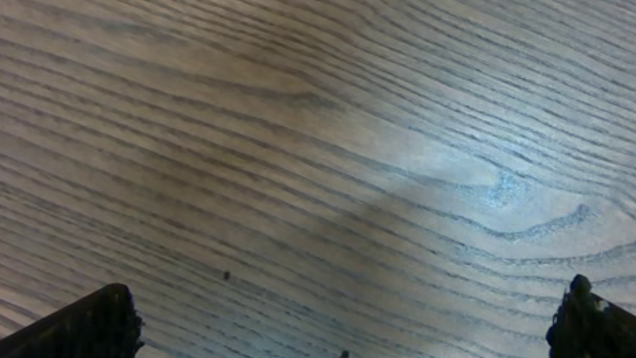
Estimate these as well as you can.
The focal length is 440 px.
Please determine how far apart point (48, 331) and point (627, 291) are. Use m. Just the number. 0.199
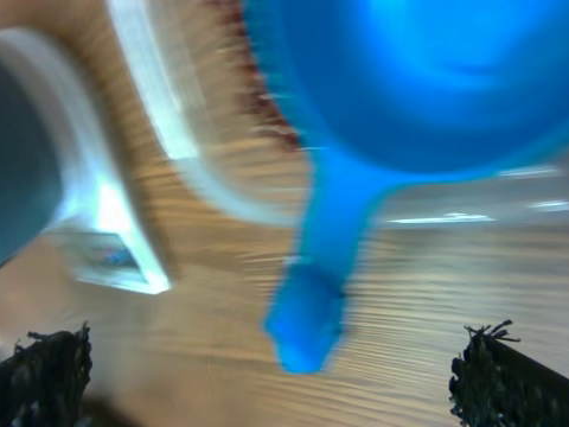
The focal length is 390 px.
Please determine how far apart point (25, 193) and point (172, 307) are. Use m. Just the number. 0.164
